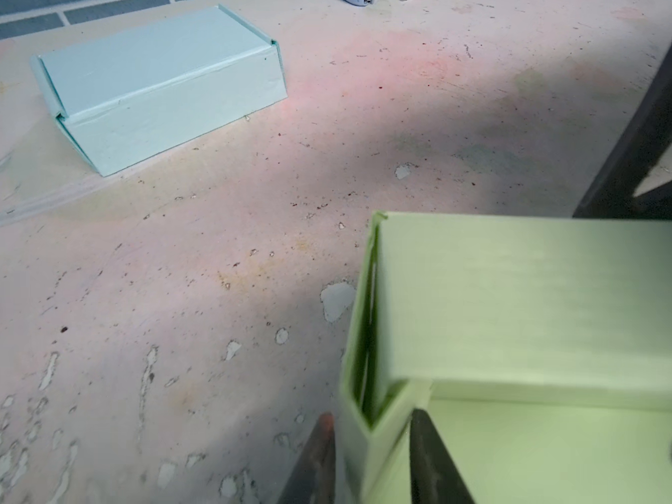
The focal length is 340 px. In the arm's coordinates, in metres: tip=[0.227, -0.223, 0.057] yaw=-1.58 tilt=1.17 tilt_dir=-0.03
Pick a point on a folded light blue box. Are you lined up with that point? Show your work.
Folded light blue box: at (156, 84)
Spot straight below the gripper: (367, 427)
Gap right in the picture ≈ -0.141 m
Gap up in the picture ≈ 0.199 m
Picture right, in the arm's axes = (cos(yaw), sin(yaw)) = (cos(-1.58), sin(-1.58)) = (-0.009, -1.000)
Picture up, in the arm's axes = (-sin(yaw), cos(yaw)) = (1.000, -0.009)
Move = gap right × picture right + gap up × picture up = -0.141 × (-0.009, -1.000) + 0.199 × (1.000, -0.009) = (0.200, 0.139) m
New position = tip + move = (0.227, -0.223) + (0.200, 0.139) = (0.427, -0.084) m
Length of the move = √(0.200² + 0.139²) = 0.244 m
Lined up (within 0.02 m)? 0.244 ≥ 0.02, so no
